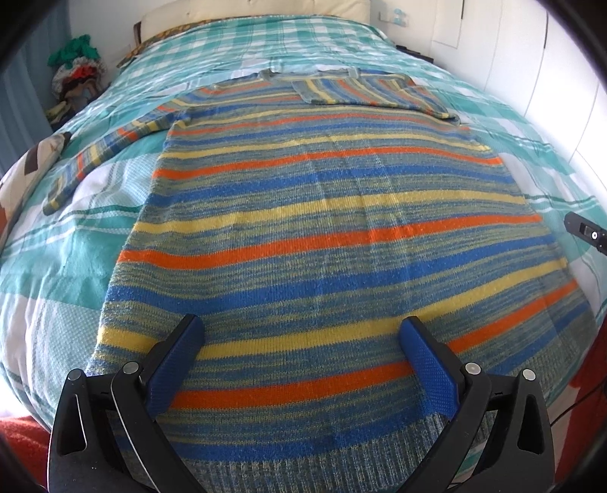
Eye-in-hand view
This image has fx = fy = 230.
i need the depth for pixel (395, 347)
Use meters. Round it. Somewhere near 0.09 meters.
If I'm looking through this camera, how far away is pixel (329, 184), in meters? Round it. 0.15 meters, roughly.
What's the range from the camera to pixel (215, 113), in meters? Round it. That's 0.23 meters.
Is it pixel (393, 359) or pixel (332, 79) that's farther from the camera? It would be pixel (332, 79).
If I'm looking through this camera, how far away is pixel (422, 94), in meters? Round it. Maybe 0.29 meters.
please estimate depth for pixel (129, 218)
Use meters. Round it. 0.14 meters from the camera.
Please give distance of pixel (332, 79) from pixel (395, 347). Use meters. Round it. Best guess: 0.38 meters.
